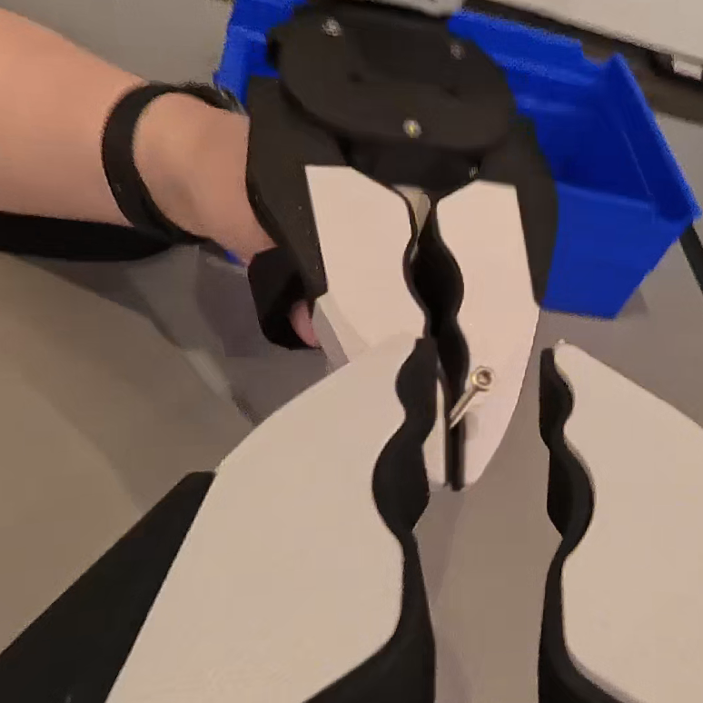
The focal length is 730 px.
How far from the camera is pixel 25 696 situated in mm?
71

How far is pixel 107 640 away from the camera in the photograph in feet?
0.246

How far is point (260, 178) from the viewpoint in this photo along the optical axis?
0.204 meters

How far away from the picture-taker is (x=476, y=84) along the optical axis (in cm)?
23.2

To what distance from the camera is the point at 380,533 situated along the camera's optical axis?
3.28 inches

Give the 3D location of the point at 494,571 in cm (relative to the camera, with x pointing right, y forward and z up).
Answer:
(7.4, 34.8, -11.1)

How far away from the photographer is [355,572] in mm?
79

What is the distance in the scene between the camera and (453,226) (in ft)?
0.683

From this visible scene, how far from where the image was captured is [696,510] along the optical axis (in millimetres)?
81

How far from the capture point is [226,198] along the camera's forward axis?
11.34 inches
